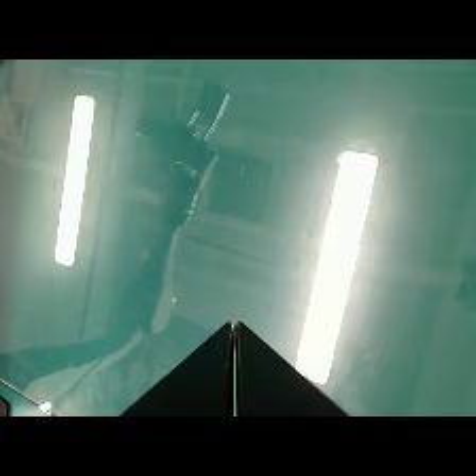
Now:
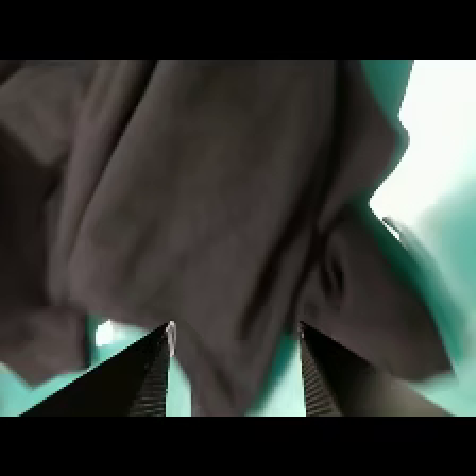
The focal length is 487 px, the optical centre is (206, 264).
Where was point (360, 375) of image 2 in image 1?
on the gripper
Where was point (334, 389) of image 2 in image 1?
on the gripper
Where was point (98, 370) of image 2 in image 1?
on the gripper
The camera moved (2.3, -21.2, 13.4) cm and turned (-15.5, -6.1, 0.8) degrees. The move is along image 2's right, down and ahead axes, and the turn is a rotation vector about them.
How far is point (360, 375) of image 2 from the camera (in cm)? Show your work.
Same point in image 1: it moves with the camera, so can't triangulate
Depth by eye ≈ 12.4 cm
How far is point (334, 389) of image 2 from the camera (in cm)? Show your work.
Same point in image 1: it moves with the camera, so can't triangulate
Depth by eye ≈ 12.5 cm
